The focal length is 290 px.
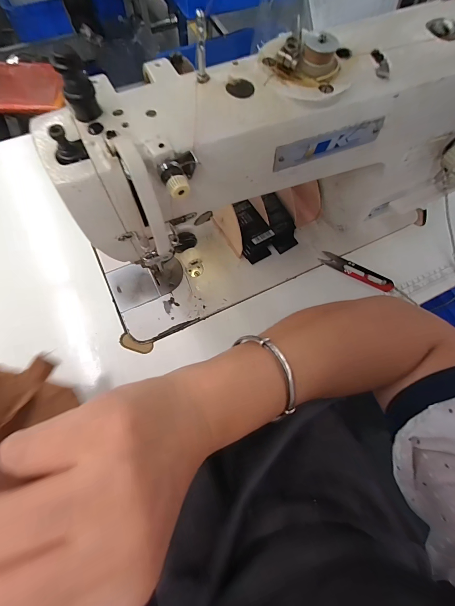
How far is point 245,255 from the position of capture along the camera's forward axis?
0.408 m

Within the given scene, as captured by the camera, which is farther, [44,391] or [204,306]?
[204,306]

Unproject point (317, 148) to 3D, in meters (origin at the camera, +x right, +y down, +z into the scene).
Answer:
(0.077, -0.133, 0.250)

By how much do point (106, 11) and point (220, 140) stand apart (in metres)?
1.596

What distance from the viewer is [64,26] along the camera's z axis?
121.3cm

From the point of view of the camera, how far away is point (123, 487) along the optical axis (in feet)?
0.349

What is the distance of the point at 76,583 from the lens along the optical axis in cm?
9.4

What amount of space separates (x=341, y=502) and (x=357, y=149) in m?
0.485

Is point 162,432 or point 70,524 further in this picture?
point 162,432

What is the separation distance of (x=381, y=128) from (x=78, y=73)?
244 mm

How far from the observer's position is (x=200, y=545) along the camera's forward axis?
1.259ft

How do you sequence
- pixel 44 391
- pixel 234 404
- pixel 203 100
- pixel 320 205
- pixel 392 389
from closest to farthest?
pixel 234 404
pixel 203 100
pixel 392 389
pixel 44 391
pixel 320 205

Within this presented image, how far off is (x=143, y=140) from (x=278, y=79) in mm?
116

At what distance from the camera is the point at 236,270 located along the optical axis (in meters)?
0.413

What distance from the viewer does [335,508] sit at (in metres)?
0.442

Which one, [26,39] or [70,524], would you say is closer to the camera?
[70,524]

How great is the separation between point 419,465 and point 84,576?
23.5 centimetres

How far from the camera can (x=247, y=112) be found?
21.3 centimetres

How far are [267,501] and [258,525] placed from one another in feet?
0.166

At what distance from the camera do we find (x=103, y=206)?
216mm

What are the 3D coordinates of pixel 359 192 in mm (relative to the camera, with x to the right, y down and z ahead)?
(170, -142, 371)

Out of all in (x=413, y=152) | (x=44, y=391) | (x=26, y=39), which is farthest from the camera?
(x=26, y=39)

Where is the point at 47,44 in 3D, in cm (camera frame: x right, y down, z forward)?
(-78.1, -112.2, 125.5)
